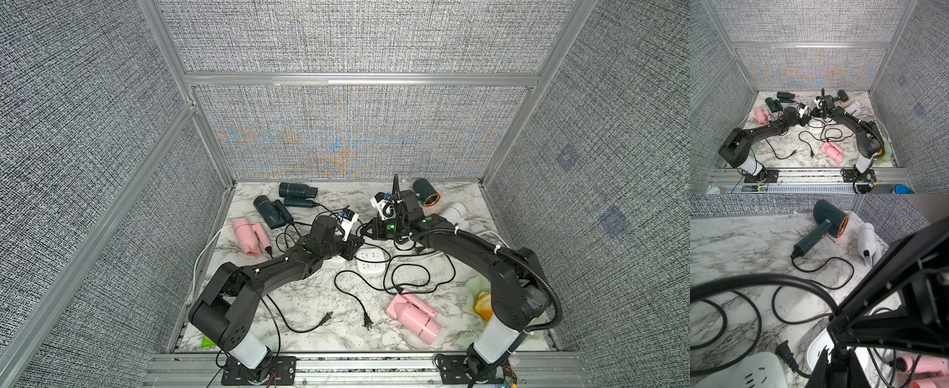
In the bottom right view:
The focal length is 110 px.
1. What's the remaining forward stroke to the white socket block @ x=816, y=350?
0.054 meters.
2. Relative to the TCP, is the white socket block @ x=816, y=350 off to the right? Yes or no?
No.
